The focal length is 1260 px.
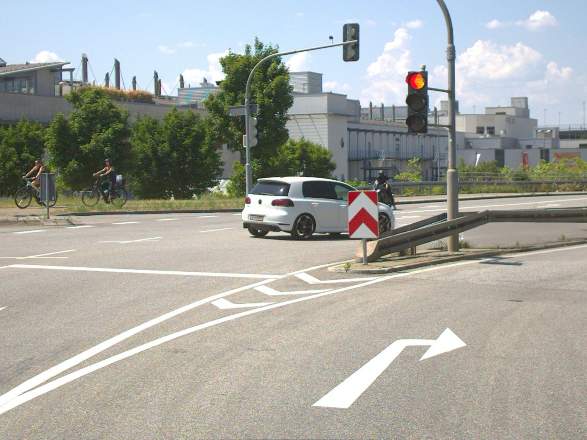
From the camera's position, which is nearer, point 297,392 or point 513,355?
point 297,392

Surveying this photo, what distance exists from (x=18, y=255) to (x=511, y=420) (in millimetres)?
14376

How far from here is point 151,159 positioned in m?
64.9

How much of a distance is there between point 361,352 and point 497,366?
4.27 ft

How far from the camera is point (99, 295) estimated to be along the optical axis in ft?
50.4

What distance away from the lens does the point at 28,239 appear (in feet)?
84.5

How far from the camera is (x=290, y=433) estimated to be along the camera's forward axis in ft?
24.8

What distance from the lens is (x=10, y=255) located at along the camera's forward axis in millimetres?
21284

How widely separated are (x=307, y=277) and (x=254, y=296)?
8.95 feet

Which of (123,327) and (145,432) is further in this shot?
(123,327)

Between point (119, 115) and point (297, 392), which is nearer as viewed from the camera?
point (297, 392)

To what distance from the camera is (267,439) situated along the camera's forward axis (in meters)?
7.44

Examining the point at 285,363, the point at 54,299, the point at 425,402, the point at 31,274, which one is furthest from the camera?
the point at 31,274

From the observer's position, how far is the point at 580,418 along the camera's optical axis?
837cm

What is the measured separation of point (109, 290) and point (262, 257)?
21.5 ft

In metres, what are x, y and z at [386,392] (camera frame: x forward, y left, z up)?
(9.24, -0.69, -1.26)

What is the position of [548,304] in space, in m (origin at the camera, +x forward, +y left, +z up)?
(15.99, -3.23, -1.06)

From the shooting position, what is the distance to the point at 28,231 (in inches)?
1138

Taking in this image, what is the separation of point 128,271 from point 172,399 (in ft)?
34.5

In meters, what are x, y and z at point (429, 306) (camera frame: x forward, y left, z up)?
(15.26, -1.65, -1.05)

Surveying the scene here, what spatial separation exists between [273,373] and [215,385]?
650 mm

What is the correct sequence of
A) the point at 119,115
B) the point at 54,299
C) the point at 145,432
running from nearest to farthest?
the point at 145,432, the point at 54,299, the point at 119,115

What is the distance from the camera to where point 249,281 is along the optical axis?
17620 mm
